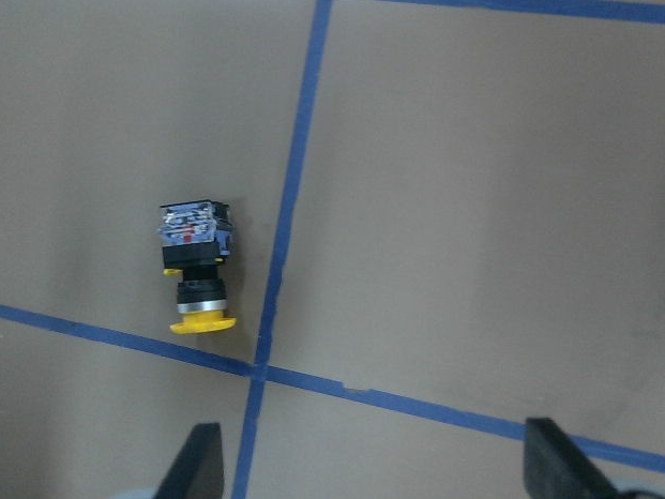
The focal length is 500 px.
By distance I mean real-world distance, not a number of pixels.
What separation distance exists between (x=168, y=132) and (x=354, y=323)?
0.17 m

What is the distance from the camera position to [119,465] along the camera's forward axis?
0.34 m

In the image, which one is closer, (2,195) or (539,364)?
(539,364)

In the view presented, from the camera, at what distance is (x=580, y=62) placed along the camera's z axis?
0.885ft

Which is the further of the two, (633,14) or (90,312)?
(90,312)

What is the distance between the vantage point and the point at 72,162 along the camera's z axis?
33.8 centimetres

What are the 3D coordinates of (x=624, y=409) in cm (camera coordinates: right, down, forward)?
(16.1, 8.8, 27.1)

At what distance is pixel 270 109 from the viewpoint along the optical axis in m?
0.31

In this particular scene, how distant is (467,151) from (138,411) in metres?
0.27

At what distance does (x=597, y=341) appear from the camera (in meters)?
0.27

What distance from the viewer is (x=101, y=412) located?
1.115ft

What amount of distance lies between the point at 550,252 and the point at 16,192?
353 millimetres

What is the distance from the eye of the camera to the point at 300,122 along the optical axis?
0.30 meters

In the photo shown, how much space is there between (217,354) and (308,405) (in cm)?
6.7

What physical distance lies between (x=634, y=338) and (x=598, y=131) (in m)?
0.12

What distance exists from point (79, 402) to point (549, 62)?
14.48 inches

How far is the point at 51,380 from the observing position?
34.7 cm

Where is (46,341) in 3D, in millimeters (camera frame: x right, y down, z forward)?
(-200, 64, 347)

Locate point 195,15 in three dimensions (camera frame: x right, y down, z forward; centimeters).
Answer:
(-8.7, -14.8, 31.5)

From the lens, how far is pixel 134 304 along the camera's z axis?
33.2 centimetres

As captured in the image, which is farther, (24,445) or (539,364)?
(24,445)
